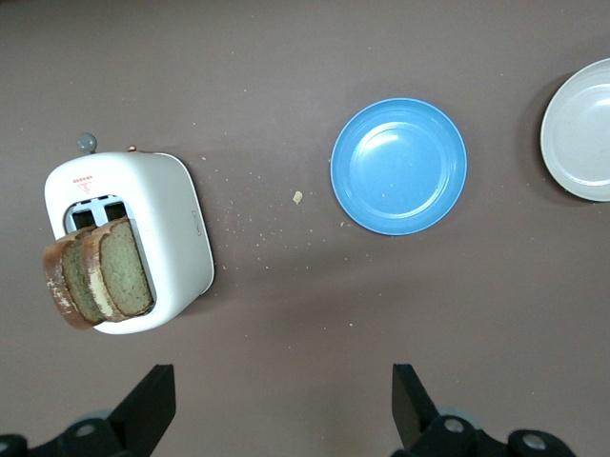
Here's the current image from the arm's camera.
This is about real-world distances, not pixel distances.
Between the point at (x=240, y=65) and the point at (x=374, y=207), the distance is 29.2cm.
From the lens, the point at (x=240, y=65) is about 54.9cm away.
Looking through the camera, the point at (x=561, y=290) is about 58.1cm away.
